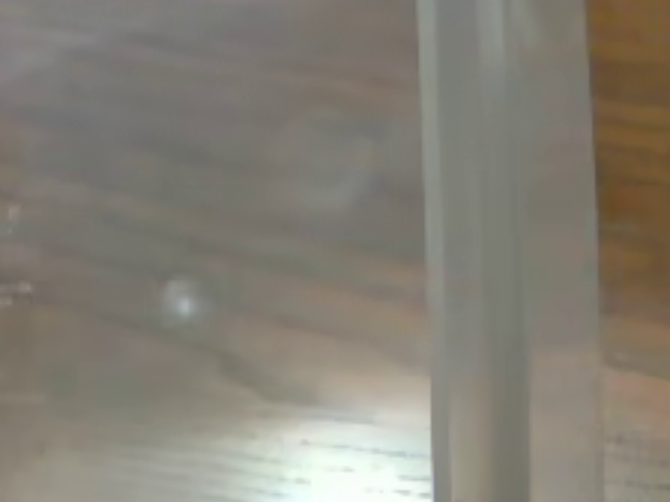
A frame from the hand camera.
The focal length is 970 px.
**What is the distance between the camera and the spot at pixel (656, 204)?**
About 23.5 centimeters.

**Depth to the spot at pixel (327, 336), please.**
About 26.1 centimeters.

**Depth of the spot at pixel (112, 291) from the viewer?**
About 27.3 centimeters.

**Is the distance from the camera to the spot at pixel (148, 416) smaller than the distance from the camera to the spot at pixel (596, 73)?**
Nope.

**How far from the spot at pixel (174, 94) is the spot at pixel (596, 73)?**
About 10.8 centimeters.

